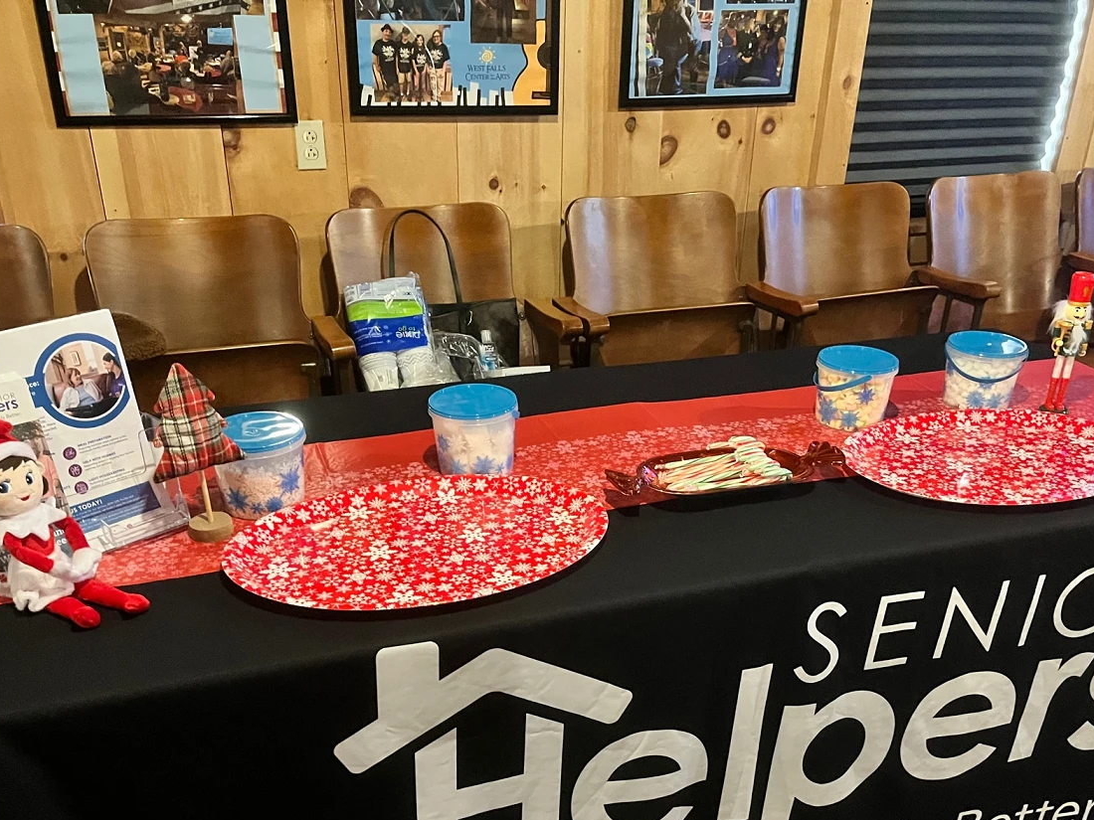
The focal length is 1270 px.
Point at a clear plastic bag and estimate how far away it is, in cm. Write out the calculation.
Location: (393, 334)
Edges: (367, 282), (420, 385)
Size in pixels = √((420 − 367)² + (385 − 282)²) = 116 px
True size ≈ 21.3 cm
Distance from the camera = focal length × true size / size in pixels = 1270 × 21.3 / 116 = 233.2 cm
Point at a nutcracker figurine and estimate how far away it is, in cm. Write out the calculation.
Location: (1070, 337)
Edges: (1052, 411), (1086, 271)
Size in pixels = √((1086 − 1052)² + (411 − 271)²) = 144 px
True size ≈ 19.9 cm
Distance from the camera = focal length × true size / size in pixels = 1270 × 19.9 / 144 = 175.5 cm
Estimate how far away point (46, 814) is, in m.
1.25
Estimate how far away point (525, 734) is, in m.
1.42
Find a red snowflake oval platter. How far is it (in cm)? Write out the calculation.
Location: (417, 544)
Edges: (224, 566), (608, 521)
Size in pixels = √((608 − 224)² + (566 − 521)²) = 387 px
True size ≈ 44.2 cm
Distance from the camera = focal length × true size / size in pixels = 1270 × 44.2 / 387 = 145.0 cm
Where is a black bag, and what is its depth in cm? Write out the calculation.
Location: (467, 312)
Edges: (393, 222), (519, 364)
Size in pixels = √((519 − 393)² + (364 − 222)²) = 190 px
True size ≈ 40.4 cm
Distance from the camera = focal length × true size / size in pixels = 1270 × 40.4 / 190 = 270.0 cm
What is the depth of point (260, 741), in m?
1.31
